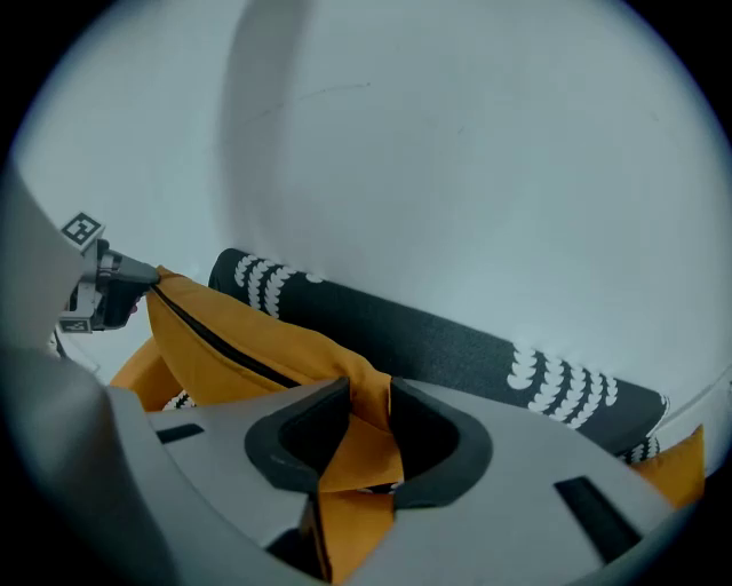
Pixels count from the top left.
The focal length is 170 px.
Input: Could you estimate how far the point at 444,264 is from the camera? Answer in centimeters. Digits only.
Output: 21.6
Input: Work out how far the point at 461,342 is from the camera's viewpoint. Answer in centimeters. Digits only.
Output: 23.5
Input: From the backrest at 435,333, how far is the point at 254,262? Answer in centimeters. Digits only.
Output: 41.4
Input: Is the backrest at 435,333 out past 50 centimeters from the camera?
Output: No.
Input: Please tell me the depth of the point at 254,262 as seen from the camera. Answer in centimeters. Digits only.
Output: 36.5
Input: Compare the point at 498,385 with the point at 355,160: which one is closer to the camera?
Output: point at 355,160
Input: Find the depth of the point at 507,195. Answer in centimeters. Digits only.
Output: 13.8
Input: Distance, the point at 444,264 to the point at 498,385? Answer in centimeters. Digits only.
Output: 20.2
